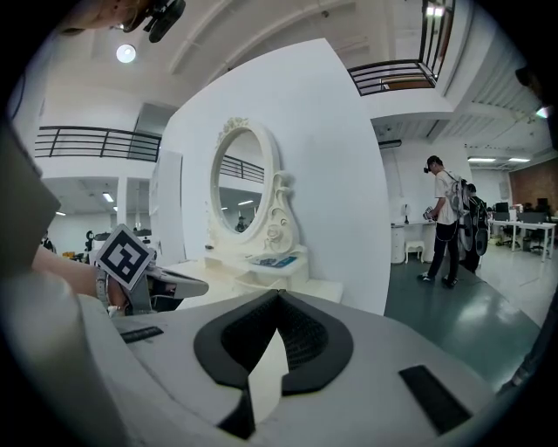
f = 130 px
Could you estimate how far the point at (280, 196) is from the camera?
From the lens, the point at (280, 196) is about 19.0 inches away.
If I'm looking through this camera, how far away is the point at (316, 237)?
In this image, the depth of the point at (316, 237) is roughly 18.3 inches.
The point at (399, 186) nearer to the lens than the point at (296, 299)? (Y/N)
N.
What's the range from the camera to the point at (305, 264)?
Relative to the camera, the point at (305, 264) sits at a depth of 17.6 inches.
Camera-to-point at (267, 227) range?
From the viewpoint of this photo, the point at (267, 227) is 20.9 inches away.
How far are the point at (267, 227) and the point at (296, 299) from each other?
Going straight from the point at (267, 227) to the point at (296, 299) covers 17.4 inches.
